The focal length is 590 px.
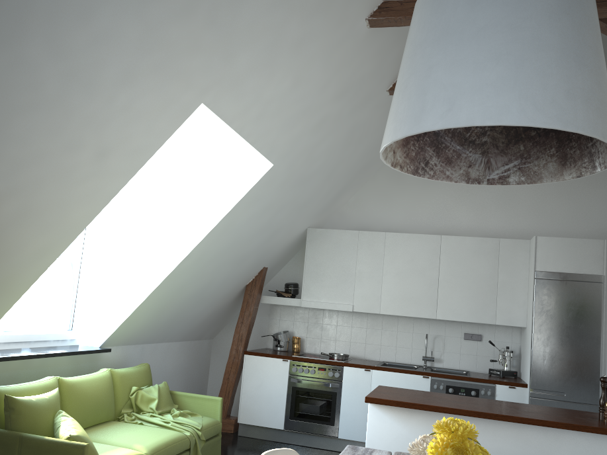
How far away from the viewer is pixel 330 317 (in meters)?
7.01

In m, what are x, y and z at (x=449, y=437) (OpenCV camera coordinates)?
(0.43, 0.62, 1.75)

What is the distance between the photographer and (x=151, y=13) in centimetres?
267

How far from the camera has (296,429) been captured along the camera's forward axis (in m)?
6.16

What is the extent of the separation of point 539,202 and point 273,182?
3294 mm

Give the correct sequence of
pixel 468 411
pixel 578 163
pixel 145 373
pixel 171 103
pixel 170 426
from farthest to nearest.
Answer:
pixel 145 373
pixel 170 426
pixel 468 411
pixel 171 103
pixel 578 163

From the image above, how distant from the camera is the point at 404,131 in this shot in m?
1.68

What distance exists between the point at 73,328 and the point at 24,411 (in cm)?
165

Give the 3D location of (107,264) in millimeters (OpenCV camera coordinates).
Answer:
(-1704, 319, 5067)

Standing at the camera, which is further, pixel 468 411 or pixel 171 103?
pixel 468 411

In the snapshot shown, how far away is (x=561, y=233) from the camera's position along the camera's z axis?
652 cm

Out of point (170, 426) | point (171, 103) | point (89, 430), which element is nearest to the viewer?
point (171, 103)

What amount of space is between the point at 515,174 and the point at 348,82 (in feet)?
9.16

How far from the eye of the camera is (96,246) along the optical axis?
512 centimetres

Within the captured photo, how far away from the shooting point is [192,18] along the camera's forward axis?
2880mm

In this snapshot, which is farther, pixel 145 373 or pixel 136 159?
pixel 145 373

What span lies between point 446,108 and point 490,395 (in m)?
4.80

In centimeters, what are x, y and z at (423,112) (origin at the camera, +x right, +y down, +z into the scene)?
(33, -32, 164)

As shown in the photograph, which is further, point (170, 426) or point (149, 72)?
point (170, 426)

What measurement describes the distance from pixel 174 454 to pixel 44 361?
119cm

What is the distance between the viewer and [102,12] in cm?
246

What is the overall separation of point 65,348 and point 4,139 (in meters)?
2.49

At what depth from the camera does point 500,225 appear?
6.70 meters
